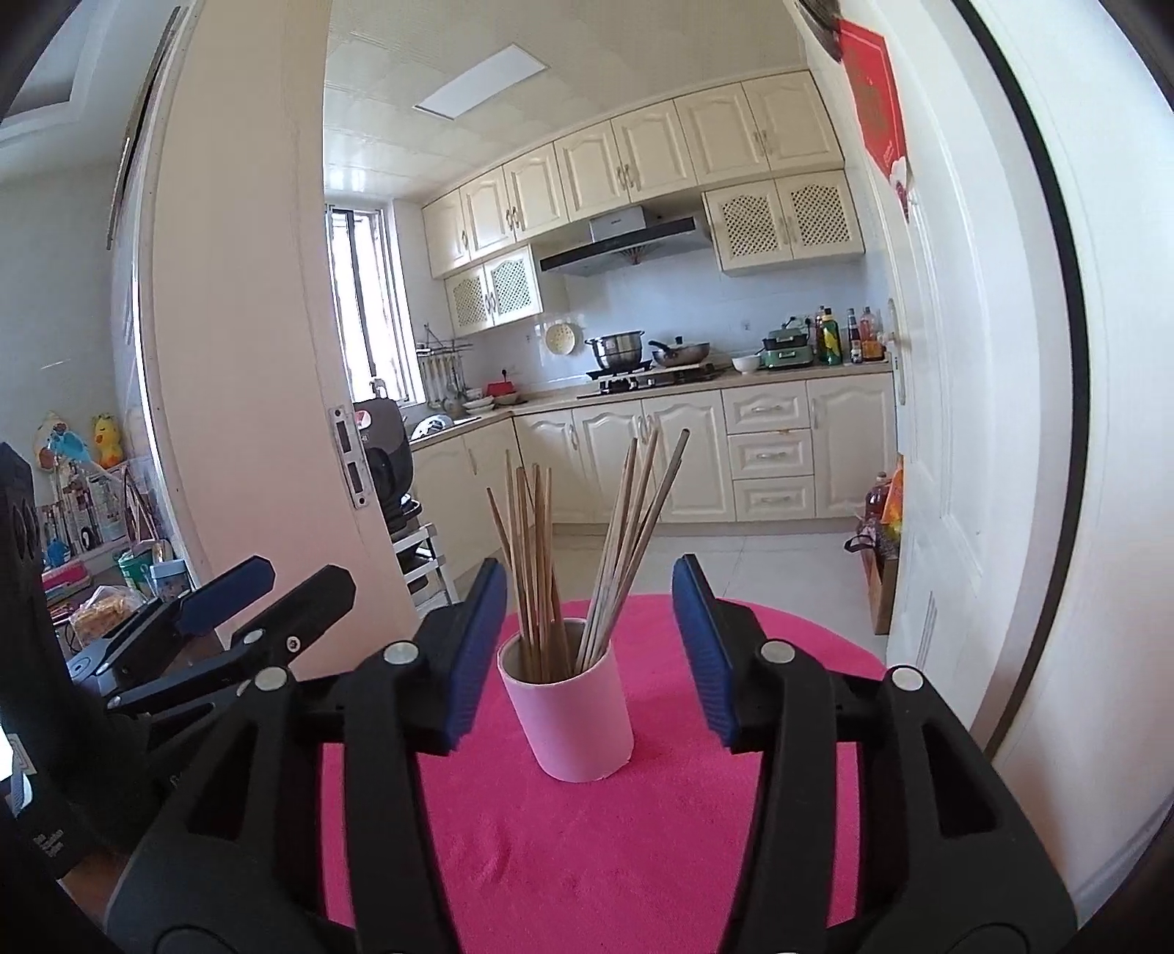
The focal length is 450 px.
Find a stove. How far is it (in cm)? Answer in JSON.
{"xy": [650, 376], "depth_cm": 238.3}
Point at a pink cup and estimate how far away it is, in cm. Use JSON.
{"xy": [577, 723], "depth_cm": 26.1}
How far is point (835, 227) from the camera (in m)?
1.785
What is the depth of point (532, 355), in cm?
307.4
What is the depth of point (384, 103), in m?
1.422
